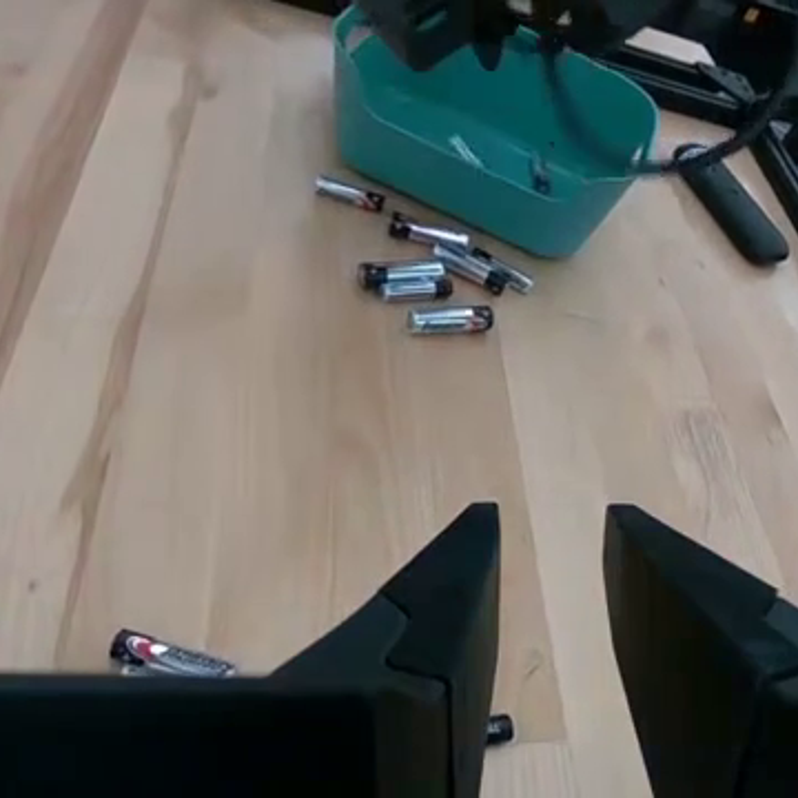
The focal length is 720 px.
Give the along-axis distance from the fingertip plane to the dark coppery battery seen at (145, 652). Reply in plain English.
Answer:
Along where the gripper points, the separation between its tips and the dark coppery battery seen at (145, 652) is 4.2 inches.
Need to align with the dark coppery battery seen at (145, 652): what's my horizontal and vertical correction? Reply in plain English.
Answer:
Aiming the tool tip at the dark coppery battery seen at (145, 652) without moving forward requires 5.2 inches left and 4.5 inches down.
